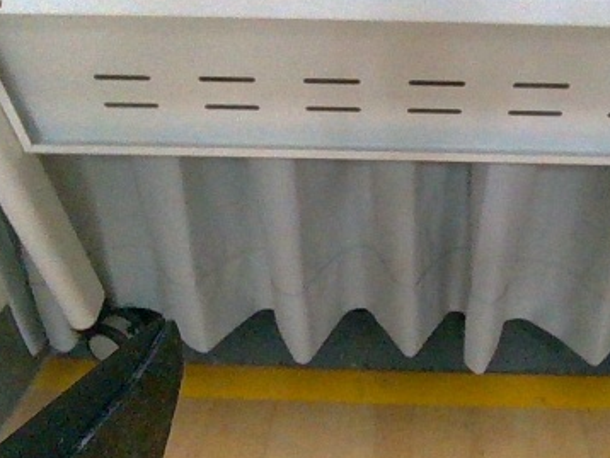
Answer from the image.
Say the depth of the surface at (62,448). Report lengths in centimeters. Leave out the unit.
7.7
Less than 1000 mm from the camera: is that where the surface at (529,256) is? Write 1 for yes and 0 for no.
1
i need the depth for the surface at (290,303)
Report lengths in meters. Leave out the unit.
0.786
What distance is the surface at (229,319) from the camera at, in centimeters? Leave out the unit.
83.8
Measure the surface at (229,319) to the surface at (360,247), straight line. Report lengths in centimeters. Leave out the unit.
18.0
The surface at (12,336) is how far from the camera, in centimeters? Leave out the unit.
81.2
